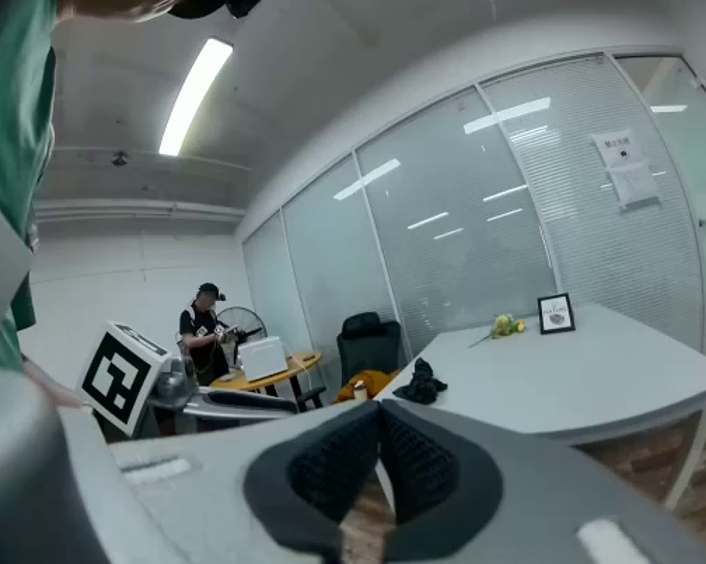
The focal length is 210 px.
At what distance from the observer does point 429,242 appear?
1418 millimetres

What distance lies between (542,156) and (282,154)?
2638 millimetres

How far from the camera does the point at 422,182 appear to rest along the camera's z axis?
4.654ft

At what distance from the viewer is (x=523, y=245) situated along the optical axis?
1038 millimetres

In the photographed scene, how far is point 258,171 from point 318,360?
2.67 m

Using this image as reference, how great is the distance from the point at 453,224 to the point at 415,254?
1.113ft

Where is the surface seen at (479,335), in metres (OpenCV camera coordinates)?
(0.720, 0.301, 1.052)

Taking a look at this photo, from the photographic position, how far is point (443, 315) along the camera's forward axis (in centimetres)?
138.0

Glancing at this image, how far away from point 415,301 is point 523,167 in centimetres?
117.4

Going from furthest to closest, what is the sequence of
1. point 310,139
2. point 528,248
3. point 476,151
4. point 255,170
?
point 255,170 → point 310,139 → point 476,151 → point 528,248

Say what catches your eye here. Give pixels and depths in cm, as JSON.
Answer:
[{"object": "person", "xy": [210, 330], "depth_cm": 179.2}]

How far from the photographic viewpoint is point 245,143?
266.2 cm

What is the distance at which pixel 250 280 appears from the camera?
3046 millimetres

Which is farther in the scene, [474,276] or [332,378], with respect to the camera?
[332,378]

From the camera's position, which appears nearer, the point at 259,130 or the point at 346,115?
the point at 346,115

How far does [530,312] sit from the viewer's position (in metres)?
1.02

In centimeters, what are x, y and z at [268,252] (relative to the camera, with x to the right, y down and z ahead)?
(-108.5, -38.0, 266.4)

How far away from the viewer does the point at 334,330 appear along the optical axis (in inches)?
80.10
